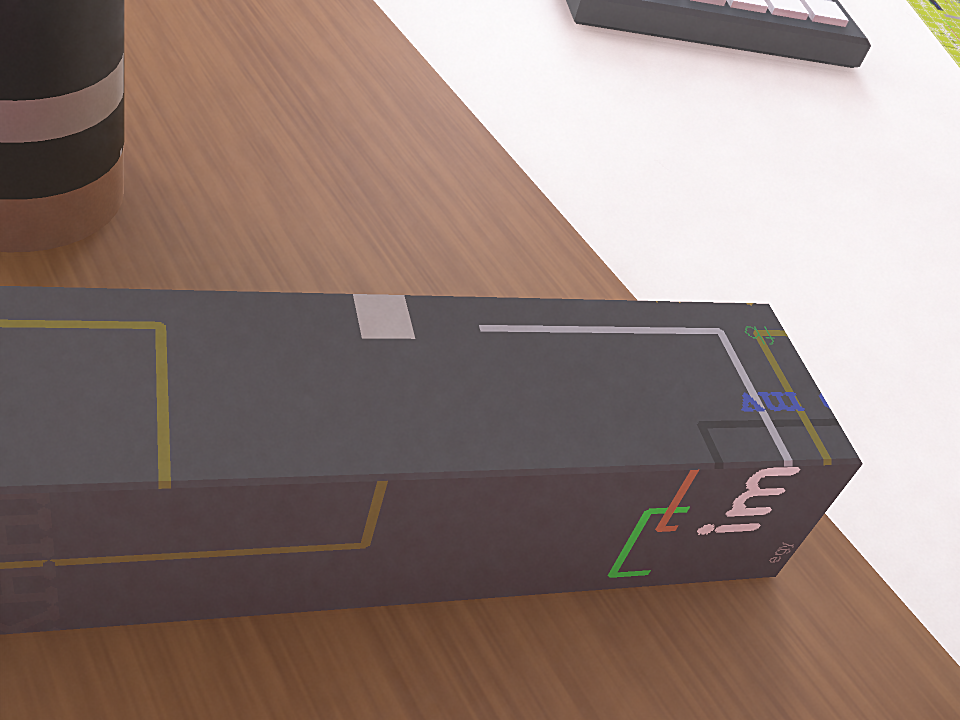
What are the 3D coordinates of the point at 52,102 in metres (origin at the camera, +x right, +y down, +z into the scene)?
(-0.088, -0.053, 0.214)

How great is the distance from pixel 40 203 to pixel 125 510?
0.102 metres

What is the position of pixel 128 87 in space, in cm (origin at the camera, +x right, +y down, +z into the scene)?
(-9.8, -7.6, 29.1)

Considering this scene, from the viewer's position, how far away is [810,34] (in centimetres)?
43.0

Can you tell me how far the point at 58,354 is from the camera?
0.546 ft

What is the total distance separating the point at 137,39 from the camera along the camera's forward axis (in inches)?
12.16

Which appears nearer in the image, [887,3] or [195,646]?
[195,646]

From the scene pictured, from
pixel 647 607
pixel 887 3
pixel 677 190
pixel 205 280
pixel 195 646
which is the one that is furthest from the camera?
pixel 887 3

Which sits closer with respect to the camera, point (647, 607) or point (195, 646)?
point (195, 646)

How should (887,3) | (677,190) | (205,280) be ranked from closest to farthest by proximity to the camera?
(205,280)
(677,190)
(887,3)

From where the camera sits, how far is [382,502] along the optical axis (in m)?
0.169

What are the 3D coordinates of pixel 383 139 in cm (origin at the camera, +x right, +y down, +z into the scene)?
(-2.8, -6.4, 30.2)

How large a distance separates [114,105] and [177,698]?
131mm

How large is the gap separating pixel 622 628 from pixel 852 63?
327mm

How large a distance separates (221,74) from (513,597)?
0.610ft

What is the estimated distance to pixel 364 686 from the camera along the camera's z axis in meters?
0.182

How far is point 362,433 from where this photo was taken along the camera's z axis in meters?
0.170

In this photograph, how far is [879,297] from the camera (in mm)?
328

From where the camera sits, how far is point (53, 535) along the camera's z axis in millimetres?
156

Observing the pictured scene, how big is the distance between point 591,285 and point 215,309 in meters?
0.122

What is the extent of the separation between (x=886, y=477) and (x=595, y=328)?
0.372 feet

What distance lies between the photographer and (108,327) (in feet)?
0.567
